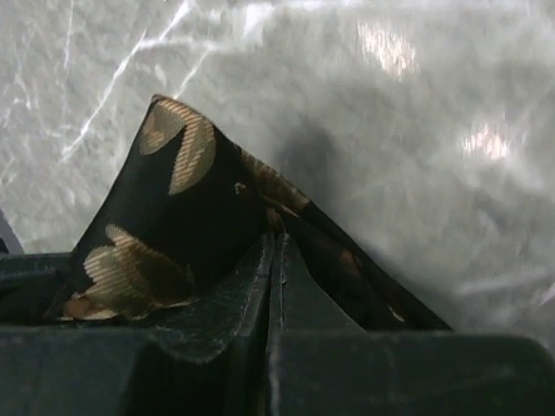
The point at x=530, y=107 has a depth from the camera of 4.1 in.
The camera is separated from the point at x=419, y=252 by 5.2 in.
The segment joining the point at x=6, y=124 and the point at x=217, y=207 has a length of 10.4 in.
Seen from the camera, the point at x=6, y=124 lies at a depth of 12.7 in.
